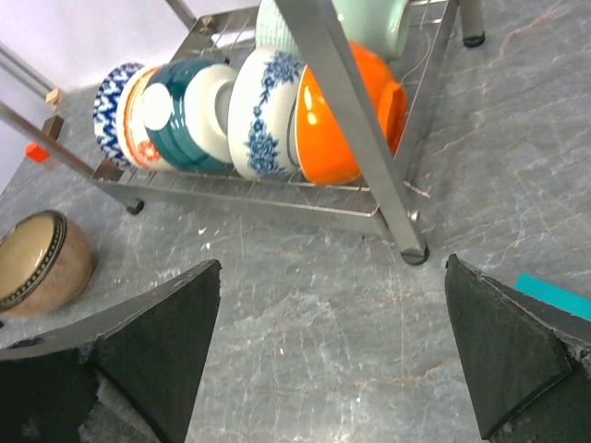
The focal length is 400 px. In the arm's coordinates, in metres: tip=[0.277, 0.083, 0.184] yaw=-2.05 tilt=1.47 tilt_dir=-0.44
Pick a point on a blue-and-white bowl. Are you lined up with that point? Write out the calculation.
Blue-and-white bowl: at (111, 88)
Where the gripper would land if lowered straight down: (427, 369)
Error right in the image ≈ -0.256 m
Error up in the image ≈ 0.263 m
Image right, in the arm's axes = (cos(yaw), sin(yaw)) = (cos(-2.05), sin(-2.05)) = (-0.461, -0.887)
Image up, in the arm's axes = (-sin(yaw), cos(yaw)) = (0.887, -0.461)
Move = error right * image right + error up * image up = -0.256 * (-0.461, -0.887) + 0.263 * (0.887, -0.461) = (0.351, 0.106) m
Target = tip + move = (0.277, 0.083) + (0.351, 0.106) = (0.628, 0.189) m
Distance to move = sqrt(0.351^2 + 0.106^2) = 0.367 m
Lined up (within 0.02 m)? 0.367 >= 0.02, so no
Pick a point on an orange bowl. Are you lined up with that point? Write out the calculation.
Orange bowl: at (328, 163)
Where the gripper would land if lowered straight down: (427, 369)
Error right in the image ≈ -0.037 m
Error up in the image ≈ 0.127 m
Image right, in the arm's axes = (cos(yaw), sin(yaw)) = (cos(-2.05), sin(-2.05)) = (-0.461, -0.887)
Image up, in the arm's axes = (-sin(yaw), cos(yaw)) = (0.887, -0.461)
Move = error right * image right + error up * image up = -0.037 * (-0.461, -0.887) + 0.127 * (0.887, -0.461) = (0.130, -0.026) m
Target = tip + move = (0.277, 0.083) + (0.130, -0.026) = (0.407, 0.057) m
Distance to move = sqrt(0.130^2 + (-0.026)^2) = 0.133 m
Lined up (within 0.02 m)? 0.133 >= 0.02, so no
